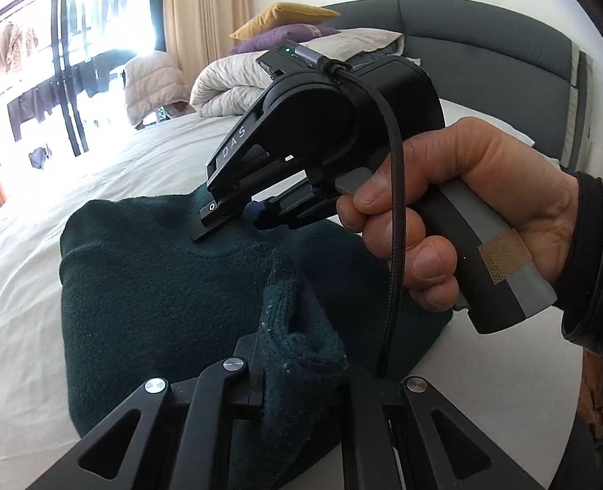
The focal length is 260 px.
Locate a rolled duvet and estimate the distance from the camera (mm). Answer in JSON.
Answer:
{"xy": [231, 90], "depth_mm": 962}

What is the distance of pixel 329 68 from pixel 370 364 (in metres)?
0.164

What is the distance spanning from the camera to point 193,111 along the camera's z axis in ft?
5.696

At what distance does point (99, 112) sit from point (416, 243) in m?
3.720

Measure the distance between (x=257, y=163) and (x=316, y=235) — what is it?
0.103m

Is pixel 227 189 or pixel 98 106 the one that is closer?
pixel 227 189

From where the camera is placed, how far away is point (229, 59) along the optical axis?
0.843m

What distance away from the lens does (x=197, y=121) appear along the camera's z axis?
3.246ft

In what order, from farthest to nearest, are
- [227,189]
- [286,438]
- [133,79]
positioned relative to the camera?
[133,79] > [227,189] > [286,438]

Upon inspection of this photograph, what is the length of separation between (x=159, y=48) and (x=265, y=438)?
8.554ft

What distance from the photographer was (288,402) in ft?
0.220

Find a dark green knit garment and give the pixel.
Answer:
(147, 296)

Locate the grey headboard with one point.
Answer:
[478, 31]

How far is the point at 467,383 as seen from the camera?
0.143m

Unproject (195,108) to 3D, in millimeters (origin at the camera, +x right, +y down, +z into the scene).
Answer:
(-548, -723, 1128)

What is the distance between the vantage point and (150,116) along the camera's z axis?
5.514 ft

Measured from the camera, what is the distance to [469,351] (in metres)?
0.164

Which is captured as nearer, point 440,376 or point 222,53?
point 440,376

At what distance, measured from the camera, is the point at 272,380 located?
7.0 cm

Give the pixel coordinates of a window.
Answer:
(44, 65)

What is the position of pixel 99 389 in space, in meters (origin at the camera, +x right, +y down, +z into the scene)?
(-0.105, 0.076, 0.086)

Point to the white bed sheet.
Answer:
(36, 246)
